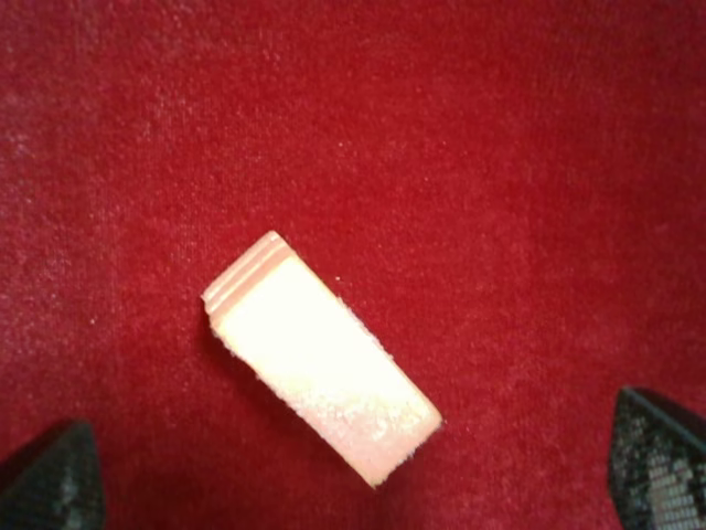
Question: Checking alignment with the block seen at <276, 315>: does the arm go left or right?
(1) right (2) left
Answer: 2

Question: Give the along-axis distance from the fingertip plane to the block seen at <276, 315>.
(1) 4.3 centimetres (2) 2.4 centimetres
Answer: 1

